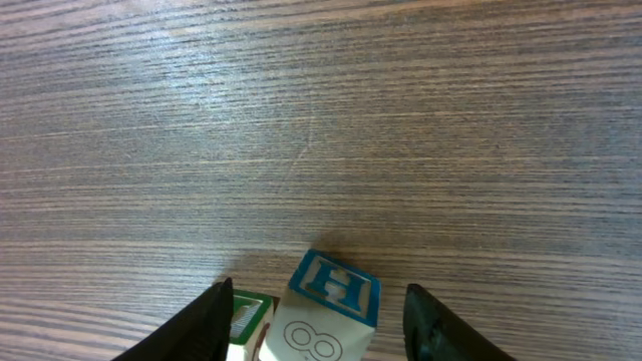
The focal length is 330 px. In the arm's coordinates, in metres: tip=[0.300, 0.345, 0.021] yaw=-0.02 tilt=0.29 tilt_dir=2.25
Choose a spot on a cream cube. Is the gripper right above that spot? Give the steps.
Cream cube: at (324, 324)
Where the gripper would land: (322, 284)
Gap right in the image ≈ 0.002 m
Gap up in the image ≈ -0.010 m
Image right, in the arm's axes = (cos(yaw), sin(yaw)) = (cos(-0.02), sin(-0.02)) = (1.000, -0.020)
Image up, in the arm's axes = (-sin(yaw), cos(yaw)) = (0.020, 1.000)
Move = gap right × image right + gap up × image up = 0.002 × (1.000, -0.020) + (-0.010) × (0.020, 1.000) = (0.002, -0.010) m
Goal = tip + move = (0.300, 0.345) + (0.002, -0.010) = (0.302, 0.335) m
Length of the move = √(0.002² + (-0.010)²) = 0.010 m
Lined up (within 0.02 m)? 0.010 < 0.02, so yes
